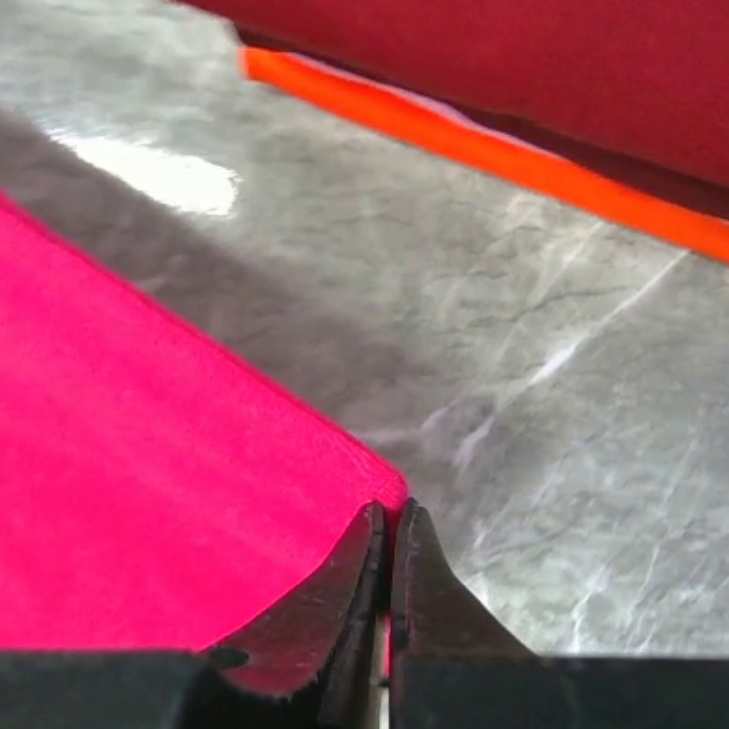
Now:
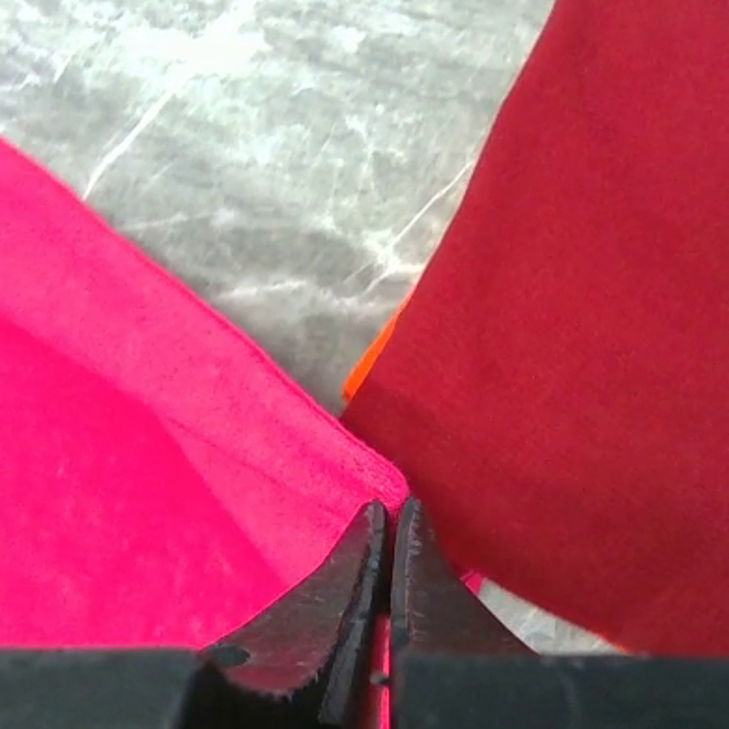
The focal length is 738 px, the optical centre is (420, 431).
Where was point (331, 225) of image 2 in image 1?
out of view
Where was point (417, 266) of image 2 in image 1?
out of view
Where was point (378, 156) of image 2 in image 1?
out of view
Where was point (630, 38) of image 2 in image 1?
out of view
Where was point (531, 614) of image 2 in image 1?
[513, 203]
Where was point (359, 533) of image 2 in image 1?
on the gripper
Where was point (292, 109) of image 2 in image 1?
out of view
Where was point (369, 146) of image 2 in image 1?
out of view
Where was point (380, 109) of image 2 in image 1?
out of view
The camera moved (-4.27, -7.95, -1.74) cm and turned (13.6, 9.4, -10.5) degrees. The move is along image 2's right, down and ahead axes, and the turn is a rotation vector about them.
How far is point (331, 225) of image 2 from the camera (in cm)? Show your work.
Same point in image 1: out of view, so can't triangulate
Depth ≈ 26.0 cm
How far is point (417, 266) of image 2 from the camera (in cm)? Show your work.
Same point in image 1: out of view, so can't triangulate
Depth ≈ 26.4 cm
